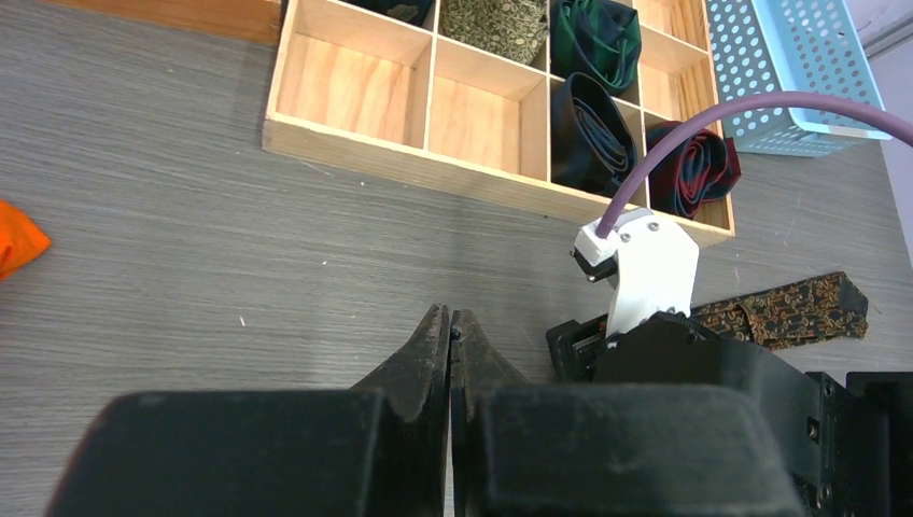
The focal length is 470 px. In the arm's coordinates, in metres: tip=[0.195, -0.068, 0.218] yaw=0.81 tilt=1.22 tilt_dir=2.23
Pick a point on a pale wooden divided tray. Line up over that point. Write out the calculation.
Pale wooden divided tray: pixel (431, 172)
Where the gripper would land: (339, 368)
Error right in the image ≈ 0.053 m
Error up in the image ≈ 0.150 m
Image right, in the arm's axes = (cos(yaw), sin(yaw)) = (cos(0.81), sin(0.81)) = (0.689, 0.724)
Image up, in the arm's axes = (-sin(yaw), cos(yaw)) = (-0.724, 0.689)
Move = error right × image right + error up × image up = 0.053 × (0.689, 0.724) + 0.150 × (-0.724, 0.689) = (-0.072, 0.142) m
New position = tip + move = (0.195, -0.068) + (-0.072, 0.142) = (0.123, 0.074) m
Length of the move = √((-0.072)² + 0.142²) = 0.159 m
Lined up before the move (within 0.02 m)? 0.159 ≥ 0.02, so no
